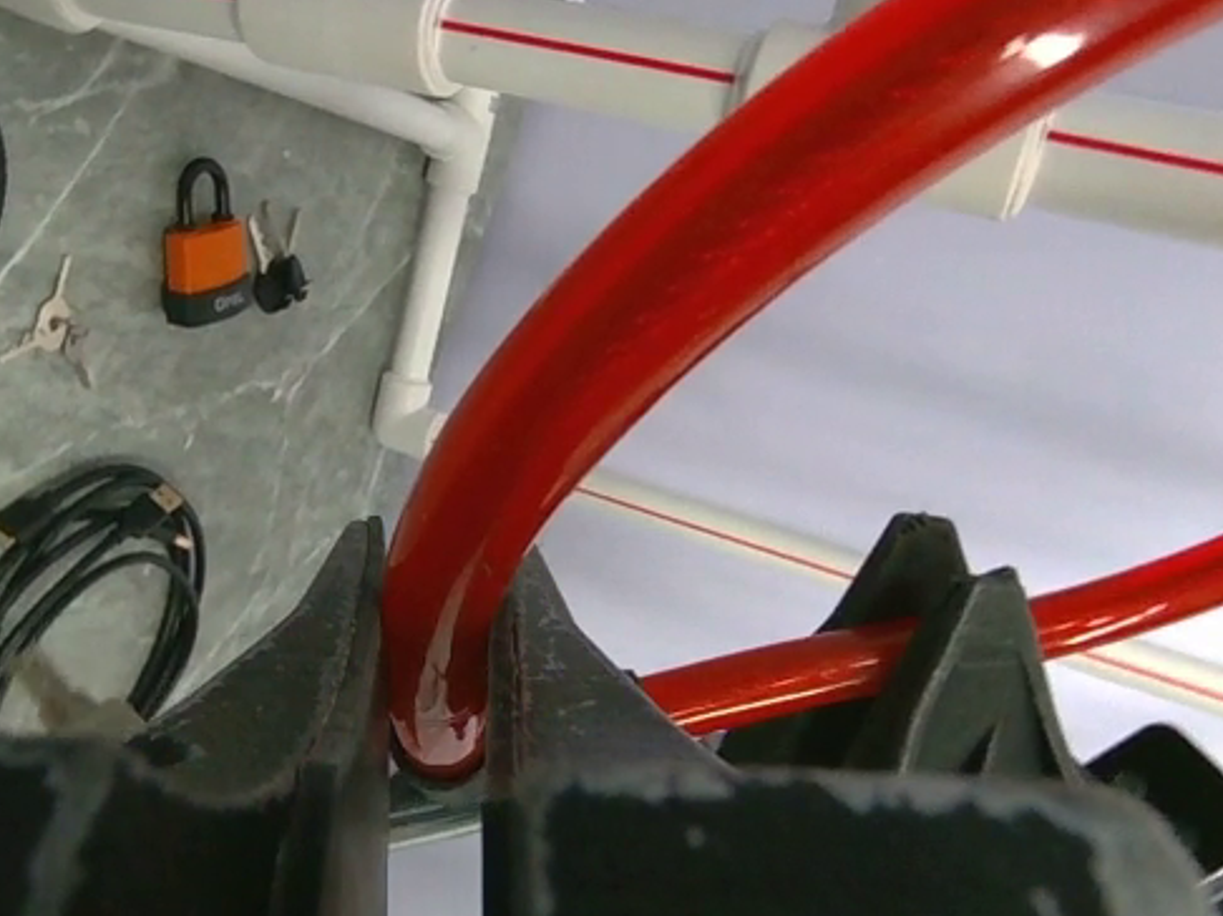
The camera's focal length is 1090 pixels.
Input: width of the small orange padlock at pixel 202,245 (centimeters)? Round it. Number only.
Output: 4
